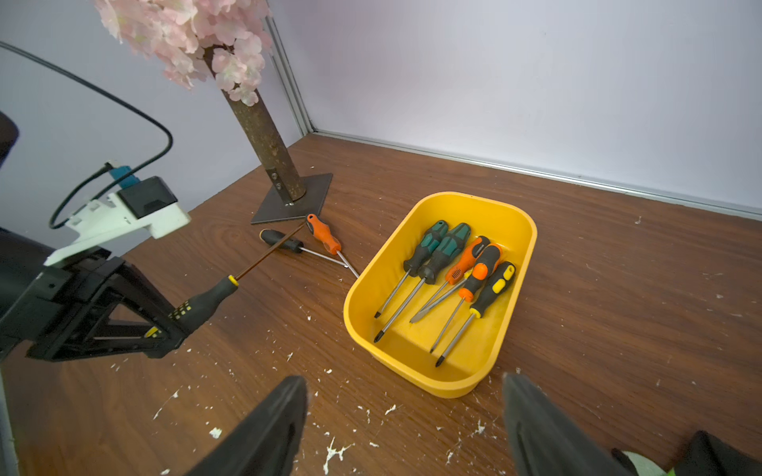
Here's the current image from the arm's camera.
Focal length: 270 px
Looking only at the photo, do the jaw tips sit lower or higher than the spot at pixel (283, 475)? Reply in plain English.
In the photo, the jaw tips appear higher than the spot at pixel (283, 475).

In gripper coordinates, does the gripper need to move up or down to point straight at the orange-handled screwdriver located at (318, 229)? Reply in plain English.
In the tool frame, pointing straight at the orange-handled screwdriver located at (318, 229) requires the gripper to move down.

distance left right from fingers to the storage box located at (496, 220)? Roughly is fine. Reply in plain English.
136 mm right, approximately.

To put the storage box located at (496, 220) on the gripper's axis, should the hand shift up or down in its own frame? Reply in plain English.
In the end effector's frame, pointing straight at the storage box located at (496, 220) requires the gripper to move down.

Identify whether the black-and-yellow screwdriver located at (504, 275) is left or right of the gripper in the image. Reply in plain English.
From what I can see, right.

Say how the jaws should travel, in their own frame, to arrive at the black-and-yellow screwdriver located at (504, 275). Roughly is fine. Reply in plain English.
It's 133 mm right, 102 mm down and 226 mm forward.

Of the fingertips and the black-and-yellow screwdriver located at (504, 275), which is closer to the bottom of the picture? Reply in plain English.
The fingertips are nearer the bottom of the picture than the black-and-yellow screwdriver located at (504, 275).

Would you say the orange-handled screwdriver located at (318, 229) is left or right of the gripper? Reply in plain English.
Easy: left.

